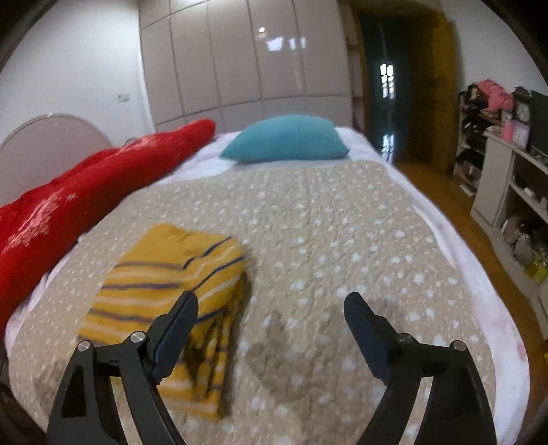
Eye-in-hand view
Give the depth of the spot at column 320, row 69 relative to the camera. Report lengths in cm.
Approximately 155.2 cm.
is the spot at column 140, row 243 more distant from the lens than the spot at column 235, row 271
yes
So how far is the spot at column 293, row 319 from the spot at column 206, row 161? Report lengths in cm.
79.9 cm
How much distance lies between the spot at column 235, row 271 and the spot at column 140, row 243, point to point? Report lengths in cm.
Roughly 18.4 cm.
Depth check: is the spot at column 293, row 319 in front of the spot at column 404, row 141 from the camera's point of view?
yes
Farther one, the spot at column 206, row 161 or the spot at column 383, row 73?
The spot at column 383, row 73 is the farther one.
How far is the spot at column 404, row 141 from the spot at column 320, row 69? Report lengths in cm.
approx 171.2 cm
